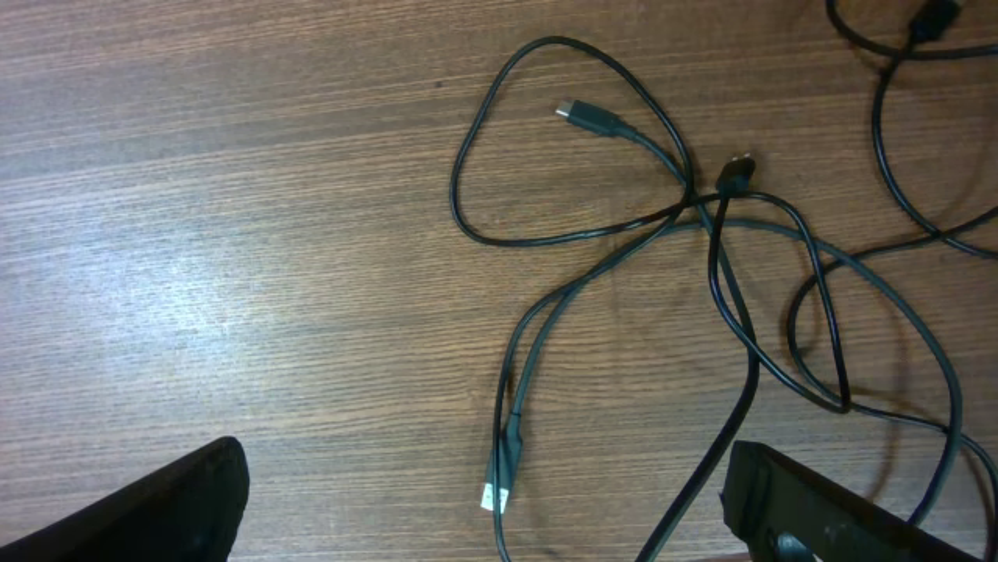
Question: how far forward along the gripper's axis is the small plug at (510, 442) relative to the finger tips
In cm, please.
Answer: Around 12.2 cm

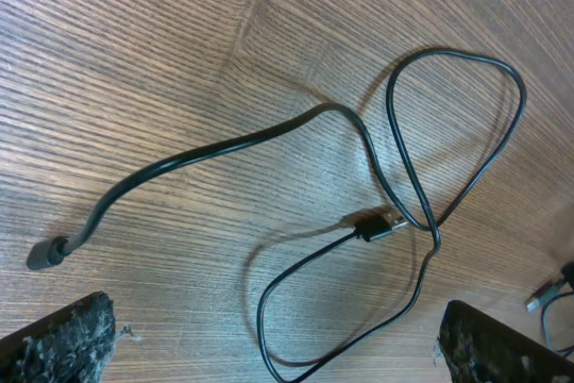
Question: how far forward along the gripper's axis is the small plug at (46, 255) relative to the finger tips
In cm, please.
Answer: Around 4.1 cm

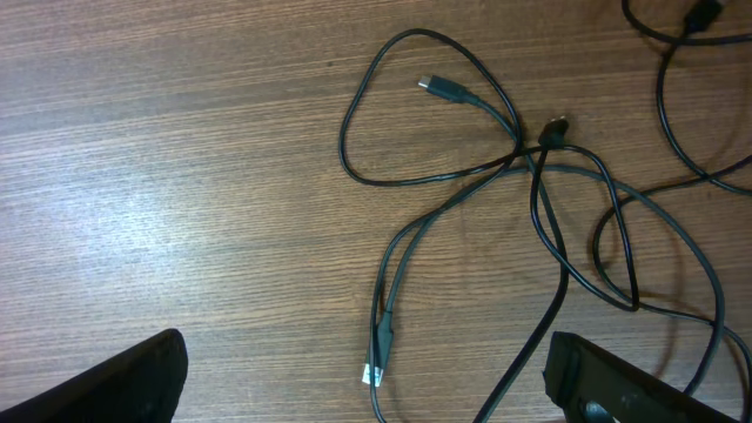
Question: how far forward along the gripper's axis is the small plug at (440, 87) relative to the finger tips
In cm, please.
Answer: Around 19.1 cm

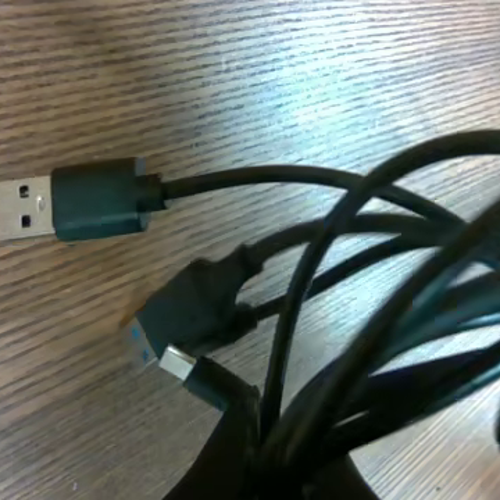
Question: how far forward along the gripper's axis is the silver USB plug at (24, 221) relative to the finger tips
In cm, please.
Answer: Around 2.0 cm

